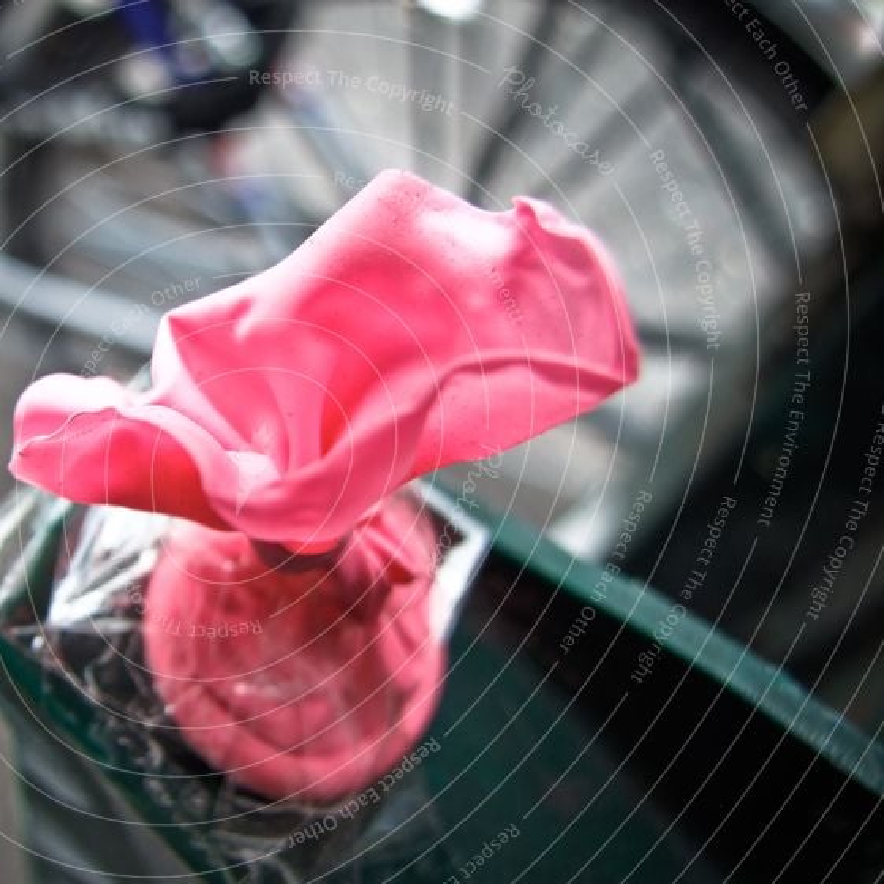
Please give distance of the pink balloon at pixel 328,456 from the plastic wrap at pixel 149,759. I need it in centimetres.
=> 6.6
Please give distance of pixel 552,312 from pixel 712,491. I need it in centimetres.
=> 11.7
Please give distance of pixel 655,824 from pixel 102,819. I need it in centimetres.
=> 9.2
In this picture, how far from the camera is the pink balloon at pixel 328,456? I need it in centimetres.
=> 22.6
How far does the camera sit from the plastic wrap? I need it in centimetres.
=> 26.5
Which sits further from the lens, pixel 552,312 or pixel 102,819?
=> pixel 102,819
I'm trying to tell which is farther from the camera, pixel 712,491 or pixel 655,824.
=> pixel 712,491
